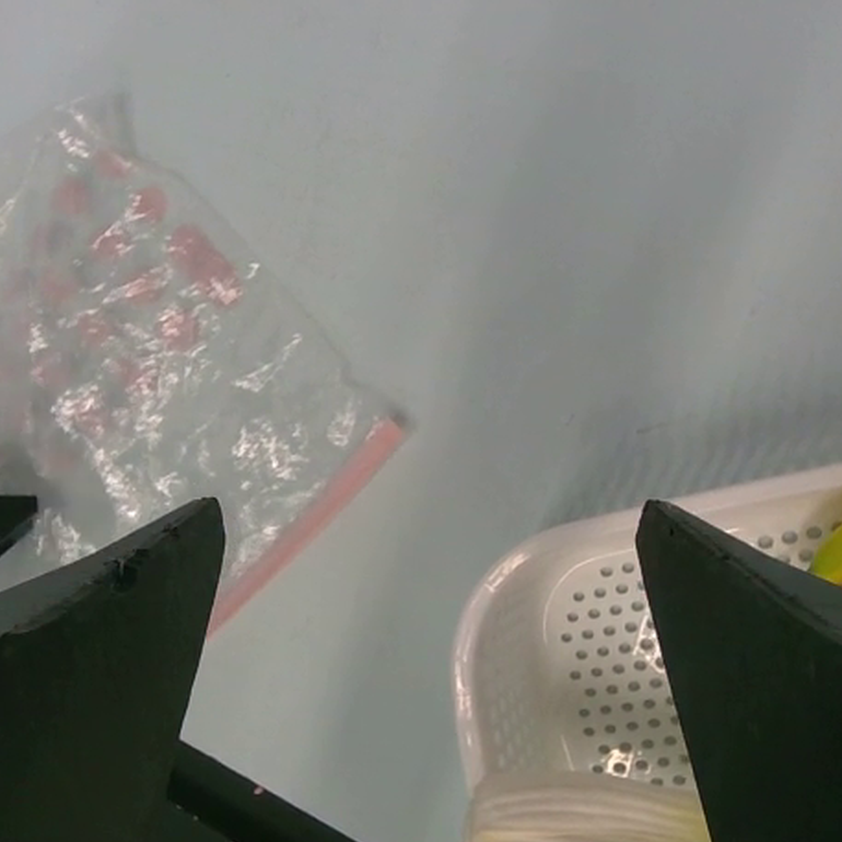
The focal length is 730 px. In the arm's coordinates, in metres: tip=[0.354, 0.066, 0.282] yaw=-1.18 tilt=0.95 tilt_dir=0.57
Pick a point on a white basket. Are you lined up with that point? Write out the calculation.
White basket: at (561, 686)
Going straight down, the gripper lands at: (551, 468)
Error right in the picture ≈ 0.004 m
Error up in the picture ≈ -0.123 m
Picture right, in the arm's axes = (cos(yaw), sin(yaw)) = (cos(-1.18), sin(-1.18)) = (0.381, -0.925)
Picture up, in the arm's axes = (-sin(yaw), cos(yaw)) = (0.925, 0.381)
Move = error right × picture right + error up × picture up = 0.004 × (0.381, -0.925) + (-0.123) × (0.925, 0.381) = (-0.112, -0.051) m
New position = tip + move = (0.354, 0.066) + (-0.112, -0.051) = (0.242, 0.015) m
Distance to move = √((-0.112)² + (-0.051)²) = 0.123 m
Lined up (within 0.02 m)? 0.123 ≥ 0.02, so no
